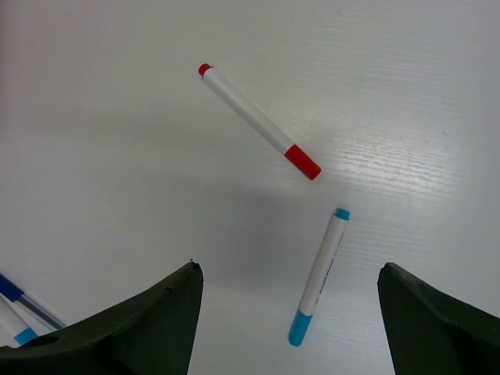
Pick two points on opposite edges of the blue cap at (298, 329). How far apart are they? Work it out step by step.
True size: about 2.8 cm
Edge pixels: (292, 345), (304, 315)
Apparent size = sqrt((304 - 292)^2 + (345 - 315)^2) = 32 px
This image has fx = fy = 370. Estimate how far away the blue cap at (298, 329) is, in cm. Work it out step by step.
Depth = focal length * true size / apparent size = 370 * 2.8 / 32 = 32.4 cm
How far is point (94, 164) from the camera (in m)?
0.302
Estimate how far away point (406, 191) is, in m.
0.294
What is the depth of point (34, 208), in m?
0.311
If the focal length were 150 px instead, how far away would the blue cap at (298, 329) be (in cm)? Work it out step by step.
Depth = focal length * true size / apparent size = 150 * 2.8 / 32 = 13.1 cm
